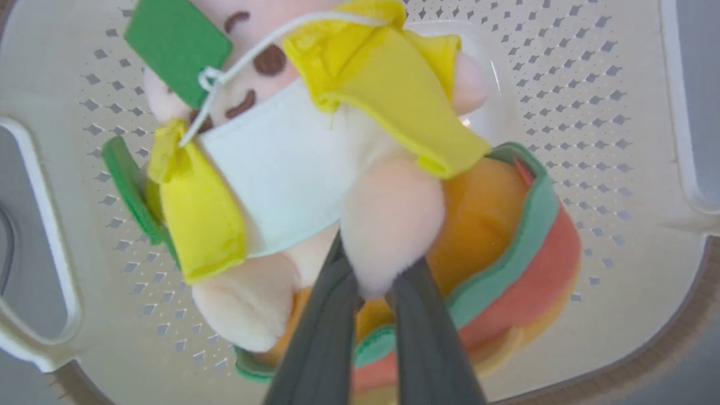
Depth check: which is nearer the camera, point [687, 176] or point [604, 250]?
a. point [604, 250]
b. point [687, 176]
b.
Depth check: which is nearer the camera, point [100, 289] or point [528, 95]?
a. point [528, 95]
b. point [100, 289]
b.
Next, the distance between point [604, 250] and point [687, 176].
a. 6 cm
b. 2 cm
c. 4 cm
a.
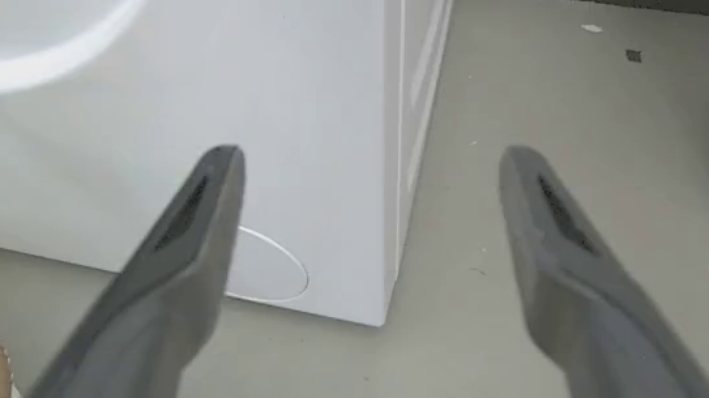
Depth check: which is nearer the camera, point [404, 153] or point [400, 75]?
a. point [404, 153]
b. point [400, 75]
b.
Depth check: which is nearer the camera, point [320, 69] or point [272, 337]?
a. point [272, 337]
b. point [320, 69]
b.
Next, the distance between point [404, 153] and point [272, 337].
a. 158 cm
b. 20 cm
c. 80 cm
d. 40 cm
b.
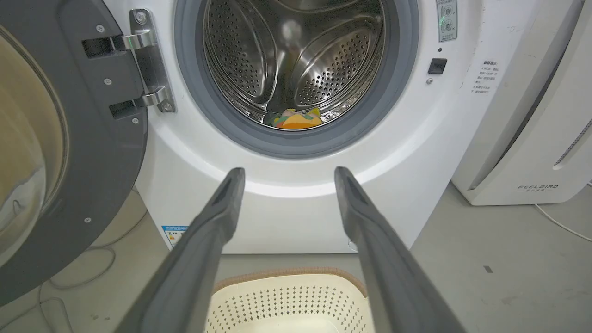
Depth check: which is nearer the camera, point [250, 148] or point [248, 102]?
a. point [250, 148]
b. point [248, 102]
a.
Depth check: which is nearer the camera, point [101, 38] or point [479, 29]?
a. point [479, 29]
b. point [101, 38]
b.
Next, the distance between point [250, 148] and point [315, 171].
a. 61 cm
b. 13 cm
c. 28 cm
b.
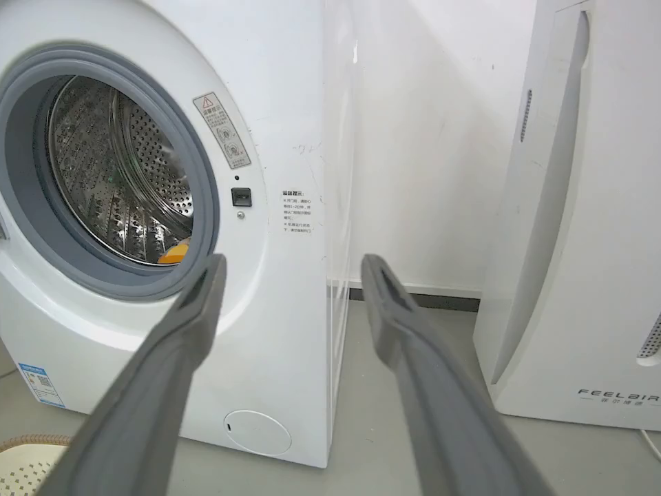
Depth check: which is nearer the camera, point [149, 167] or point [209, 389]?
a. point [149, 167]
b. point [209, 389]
b.
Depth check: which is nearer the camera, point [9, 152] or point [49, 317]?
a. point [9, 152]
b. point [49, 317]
a.
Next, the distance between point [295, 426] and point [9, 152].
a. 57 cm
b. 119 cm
a.
